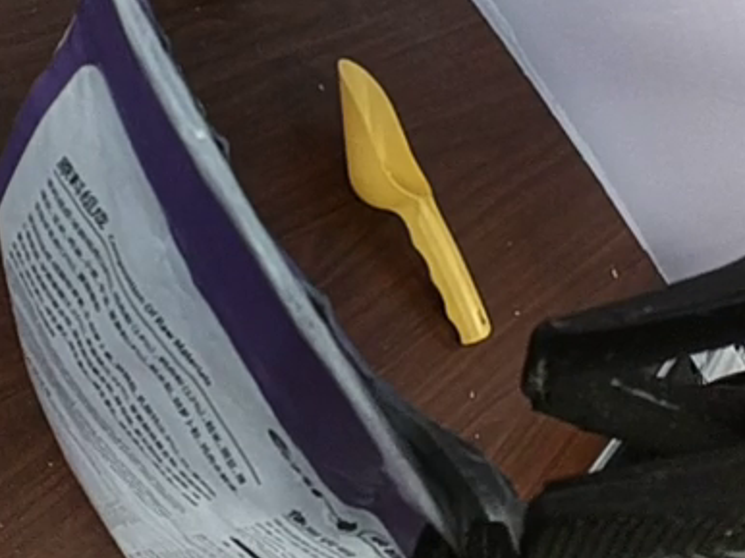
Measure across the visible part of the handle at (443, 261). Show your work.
Real span ~ 11.4 cm
Opposite edges: (415, 204), (482, 341)
Apparent span = sqrt((482 - 415)**2 + (341 - 204)**2) = 153 px
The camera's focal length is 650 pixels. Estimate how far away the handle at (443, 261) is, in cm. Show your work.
Depth = focal length * real span / apparent span = 650 * 11.4 / 153 = 48.4 cm
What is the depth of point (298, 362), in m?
0.104
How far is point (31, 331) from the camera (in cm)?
17.1
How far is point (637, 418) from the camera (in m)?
0.108
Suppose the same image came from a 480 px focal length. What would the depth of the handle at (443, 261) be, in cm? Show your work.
Depth = focal length * real span / apparent span = 480 * 11.4 / 153 = 35.8 cm
